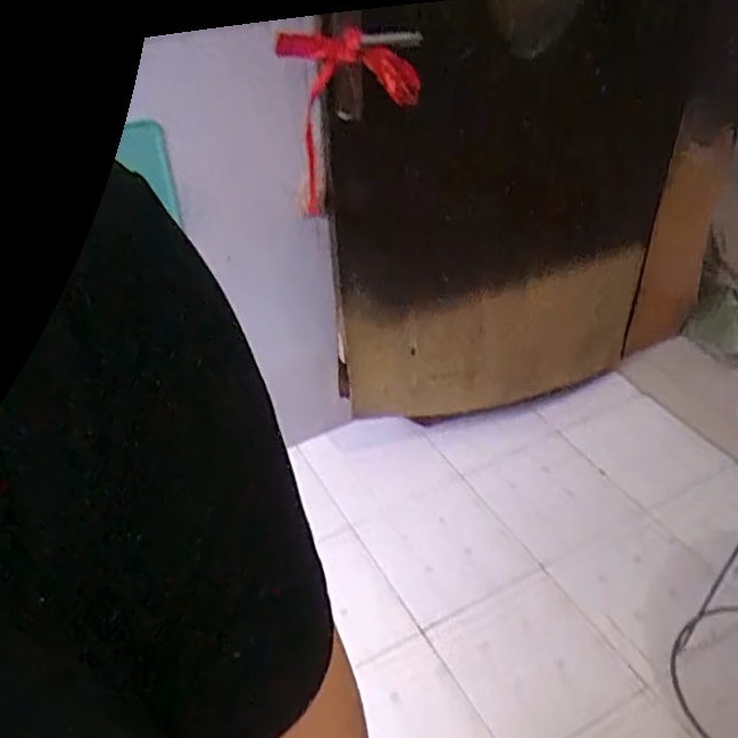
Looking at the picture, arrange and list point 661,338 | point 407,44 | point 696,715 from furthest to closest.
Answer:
point 661,338 → point 696,715 → point 407,44

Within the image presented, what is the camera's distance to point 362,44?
1.23 meters

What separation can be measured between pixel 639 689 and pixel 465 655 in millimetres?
332

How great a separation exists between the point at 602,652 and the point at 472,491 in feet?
1.48

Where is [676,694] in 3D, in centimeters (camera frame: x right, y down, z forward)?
(57.7, 61.1, 134.2)

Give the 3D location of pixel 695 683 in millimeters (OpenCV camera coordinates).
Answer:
(613, 592, 1343)

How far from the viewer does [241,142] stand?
5.163 feet

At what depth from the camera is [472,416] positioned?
1.94 metres

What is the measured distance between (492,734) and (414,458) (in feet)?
2.16

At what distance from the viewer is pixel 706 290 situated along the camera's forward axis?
2.26m

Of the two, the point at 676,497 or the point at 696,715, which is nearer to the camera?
the point at 696,715

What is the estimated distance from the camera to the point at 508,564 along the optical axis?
5.095 feet

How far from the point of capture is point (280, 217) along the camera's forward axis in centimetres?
159.2

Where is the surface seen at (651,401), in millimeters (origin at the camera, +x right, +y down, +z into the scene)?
(774, 91, 1962)

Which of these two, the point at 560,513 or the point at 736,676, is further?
the point at 560,513

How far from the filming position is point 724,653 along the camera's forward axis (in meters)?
1.38

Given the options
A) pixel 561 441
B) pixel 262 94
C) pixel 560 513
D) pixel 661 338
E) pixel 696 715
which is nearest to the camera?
pixel 696 715

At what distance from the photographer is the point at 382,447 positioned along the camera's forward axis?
5.889 feet

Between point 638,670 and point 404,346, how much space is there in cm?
83.9

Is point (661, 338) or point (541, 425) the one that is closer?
point (541, 425)

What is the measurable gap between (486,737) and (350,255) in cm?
96.4

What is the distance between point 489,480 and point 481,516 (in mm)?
117

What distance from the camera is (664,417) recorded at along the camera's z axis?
1912mm
